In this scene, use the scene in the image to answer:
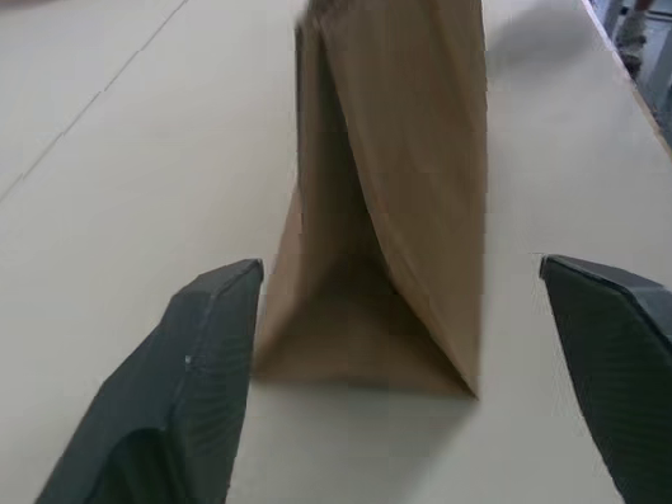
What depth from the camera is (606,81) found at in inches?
14.55

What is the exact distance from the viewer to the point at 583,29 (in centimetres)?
43.0

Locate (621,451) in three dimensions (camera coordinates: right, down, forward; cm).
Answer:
(4.3, 3.0, 7.5)

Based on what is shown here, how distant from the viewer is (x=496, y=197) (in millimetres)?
280

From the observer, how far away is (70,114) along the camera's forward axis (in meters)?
0.375

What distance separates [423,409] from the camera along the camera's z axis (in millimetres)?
190

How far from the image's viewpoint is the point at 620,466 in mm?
76

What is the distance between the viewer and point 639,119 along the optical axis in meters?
0.333

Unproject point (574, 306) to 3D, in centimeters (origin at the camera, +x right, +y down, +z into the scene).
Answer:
(4.3, 1.0, 8.9)

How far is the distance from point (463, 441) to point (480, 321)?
2.07 inches

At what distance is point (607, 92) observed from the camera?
360 mm

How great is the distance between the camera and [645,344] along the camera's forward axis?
0.068m

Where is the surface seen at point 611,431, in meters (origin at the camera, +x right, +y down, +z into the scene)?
(0.043, 0.028, 0.077)

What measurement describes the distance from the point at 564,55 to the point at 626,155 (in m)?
0.136
